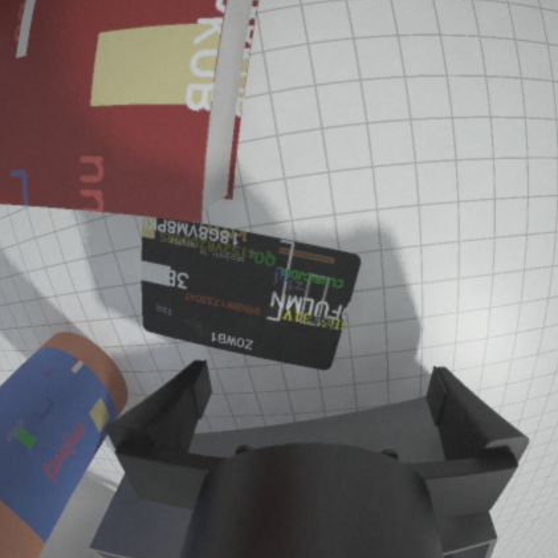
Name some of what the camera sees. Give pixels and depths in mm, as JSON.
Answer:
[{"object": "card", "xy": [245, 290], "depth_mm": 137}, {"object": "bottle", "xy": [17, 472], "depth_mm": 89}, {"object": "book", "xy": [97, 60], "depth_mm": 76}]

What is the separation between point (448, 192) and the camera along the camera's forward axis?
0.369 ft

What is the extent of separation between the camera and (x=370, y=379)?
14.8cm

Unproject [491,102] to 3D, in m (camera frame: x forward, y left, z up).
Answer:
(0.097, -0.074, 0.063)

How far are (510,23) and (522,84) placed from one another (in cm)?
2.4

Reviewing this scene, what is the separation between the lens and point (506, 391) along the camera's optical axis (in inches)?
5.62

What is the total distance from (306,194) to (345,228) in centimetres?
1.8

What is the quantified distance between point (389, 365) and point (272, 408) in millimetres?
60

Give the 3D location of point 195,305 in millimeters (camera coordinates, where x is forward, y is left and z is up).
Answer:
(142, 35, -11)

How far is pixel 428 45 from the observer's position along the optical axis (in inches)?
3.67

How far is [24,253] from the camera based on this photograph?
0.14m

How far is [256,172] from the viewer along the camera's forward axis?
0.391 ft

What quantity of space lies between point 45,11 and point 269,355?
0.16 meters

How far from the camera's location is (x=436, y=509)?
0.08m

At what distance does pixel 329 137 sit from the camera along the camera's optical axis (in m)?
0.11
